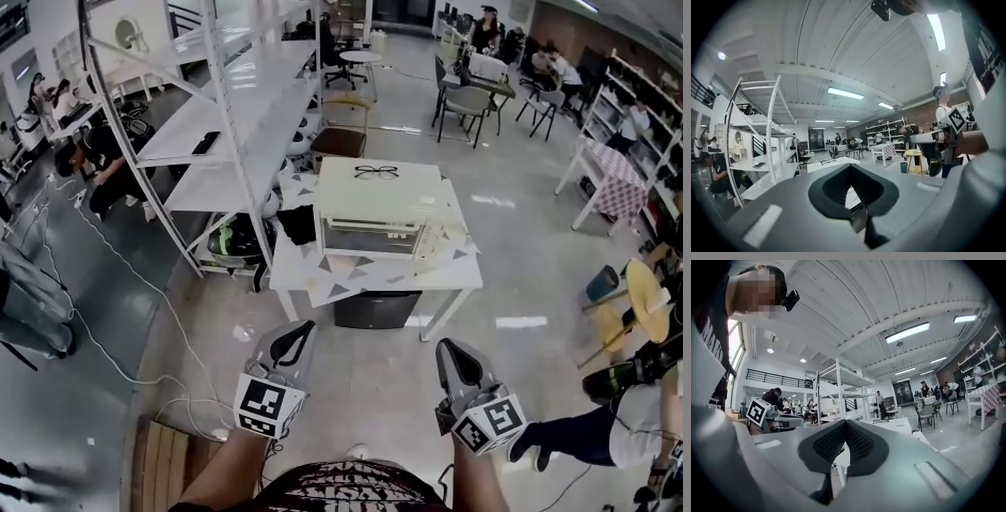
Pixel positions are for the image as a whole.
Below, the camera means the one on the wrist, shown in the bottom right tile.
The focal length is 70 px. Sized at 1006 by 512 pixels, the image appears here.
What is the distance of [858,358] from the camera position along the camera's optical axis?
9.450ft

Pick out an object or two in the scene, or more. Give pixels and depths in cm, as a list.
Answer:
- oven (895,427): 41.9 cm

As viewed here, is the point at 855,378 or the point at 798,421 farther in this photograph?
the point at 855,378

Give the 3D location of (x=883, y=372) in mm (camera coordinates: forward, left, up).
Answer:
(4519, -2291, 726)

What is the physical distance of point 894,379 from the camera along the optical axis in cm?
501.9

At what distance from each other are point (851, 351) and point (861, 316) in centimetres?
122.6

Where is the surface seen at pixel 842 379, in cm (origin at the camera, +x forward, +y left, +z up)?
(180.0, 13.3, 10.5)

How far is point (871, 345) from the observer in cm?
219.3

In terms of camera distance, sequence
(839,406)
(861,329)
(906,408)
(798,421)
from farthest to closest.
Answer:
(906,408) > (861,329) > (839,406) > (798,421)

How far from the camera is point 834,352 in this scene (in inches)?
80.89

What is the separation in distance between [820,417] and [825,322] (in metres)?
1.944

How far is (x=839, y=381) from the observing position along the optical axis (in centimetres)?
109.9

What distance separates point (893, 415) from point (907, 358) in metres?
2.982

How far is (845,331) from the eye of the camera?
161.4 cm

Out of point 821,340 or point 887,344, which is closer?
point 821,340

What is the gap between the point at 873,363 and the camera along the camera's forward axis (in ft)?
10.807

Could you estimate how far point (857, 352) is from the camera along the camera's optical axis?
2460 millimetres

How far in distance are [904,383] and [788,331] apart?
654.4 centimetres
